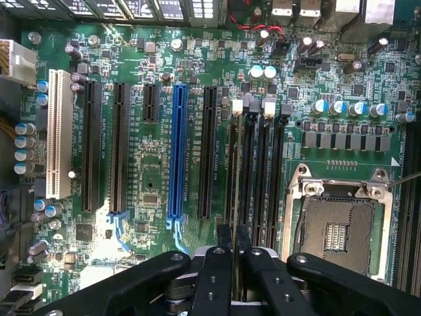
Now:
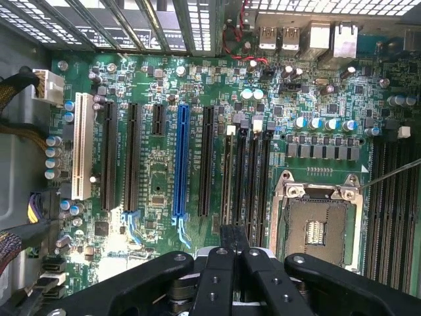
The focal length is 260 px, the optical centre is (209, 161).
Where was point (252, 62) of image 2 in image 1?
[263, 32]
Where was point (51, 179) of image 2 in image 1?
[23, 174]
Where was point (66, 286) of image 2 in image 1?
[43, 300]
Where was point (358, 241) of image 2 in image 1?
[386, 247]
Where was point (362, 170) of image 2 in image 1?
[392, 164]
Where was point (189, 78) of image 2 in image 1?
[187, 53]
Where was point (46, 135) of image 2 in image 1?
[16, 121]
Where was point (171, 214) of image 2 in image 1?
[166, 215]
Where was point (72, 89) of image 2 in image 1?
[47, 66]
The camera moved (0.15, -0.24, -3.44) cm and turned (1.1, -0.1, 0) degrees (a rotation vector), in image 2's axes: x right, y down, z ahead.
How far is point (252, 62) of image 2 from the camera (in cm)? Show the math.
Same point in image 1: (263, 32)
Lens distortion: small
With the camera's turn undone = (263, 32) rotated by (-1.1, 0.1, 0) degrees = (263, 38)
Shift in y = 38 - 62 = -24 px
Pixels from centre = 38 - 161 = -123 px
Depth = (focal length * move down - pixels from centre * move ahead) / shift = (260 * (-0.24) - (-123) * (-3.44)) / (-24) = (-62.4 - 423.12) / (-24) = -485.52 / (-24) = 20.2 cm
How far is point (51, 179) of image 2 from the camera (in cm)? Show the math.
Same point in image 1: (23, 174)
Lens distortion: small
With the camera's turn undone = (23, 174) rotated by (-1.1, 0.1, 0) degrees = (23, 179)
Shift in x = 23 - 51 = -28 px
Pixels from centre = 23 - 209 = -186 px
Depth = (focal length * move right - pixels from centre * move ahead) / shift = (260 * 0.15 - (-186) * (-3.44)) / (-28) = (39 - 639.84) / (-28) = -600.84 / (-28) = 21.5 cm
